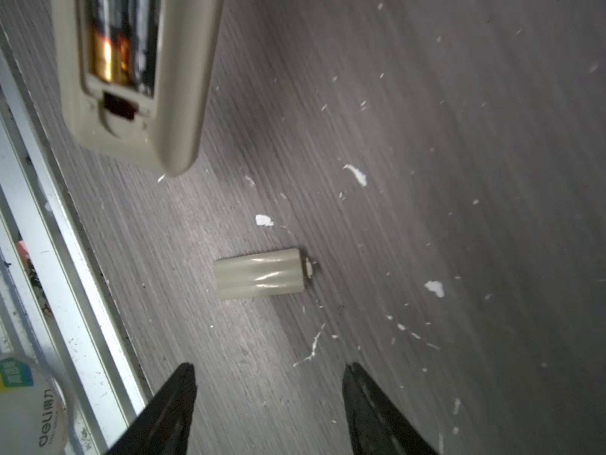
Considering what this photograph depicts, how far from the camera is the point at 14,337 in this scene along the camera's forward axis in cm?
15.5

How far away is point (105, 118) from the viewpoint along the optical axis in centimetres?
8.1

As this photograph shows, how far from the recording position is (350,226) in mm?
156

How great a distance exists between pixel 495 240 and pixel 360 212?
7.4cm

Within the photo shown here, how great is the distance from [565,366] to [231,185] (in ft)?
0.687

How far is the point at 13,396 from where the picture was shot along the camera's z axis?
0.433 ft

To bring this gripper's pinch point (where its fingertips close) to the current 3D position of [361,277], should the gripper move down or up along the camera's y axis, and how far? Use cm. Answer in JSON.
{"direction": "up", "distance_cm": 2.4}

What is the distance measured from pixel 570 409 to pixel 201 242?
226 mm

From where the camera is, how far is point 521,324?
15.7cm

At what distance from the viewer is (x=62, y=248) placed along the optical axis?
15.8 cm

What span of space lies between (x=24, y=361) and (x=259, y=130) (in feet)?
0.713

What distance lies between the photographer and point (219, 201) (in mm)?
156

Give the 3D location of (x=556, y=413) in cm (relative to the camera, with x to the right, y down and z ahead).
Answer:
(13.8, 9.5, 15.9)

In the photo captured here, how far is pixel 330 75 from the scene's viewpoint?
0.153 m

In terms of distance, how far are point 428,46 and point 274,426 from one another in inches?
9.03

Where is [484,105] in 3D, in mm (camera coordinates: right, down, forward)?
(97, -62, 154)

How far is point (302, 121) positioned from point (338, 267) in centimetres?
8.4

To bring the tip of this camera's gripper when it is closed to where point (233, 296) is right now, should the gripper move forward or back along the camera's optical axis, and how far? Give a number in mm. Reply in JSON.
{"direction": "forward", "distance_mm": 61}

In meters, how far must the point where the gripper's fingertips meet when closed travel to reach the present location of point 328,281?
0.073

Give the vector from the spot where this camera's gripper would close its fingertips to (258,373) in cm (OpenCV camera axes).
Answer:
(-1.5, 3.5, 6.6)

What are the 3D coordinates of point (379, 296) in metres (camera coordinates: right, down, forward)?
(0.044, 0.038, 0.157)

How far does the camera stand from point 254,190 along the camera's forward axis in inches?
6.12
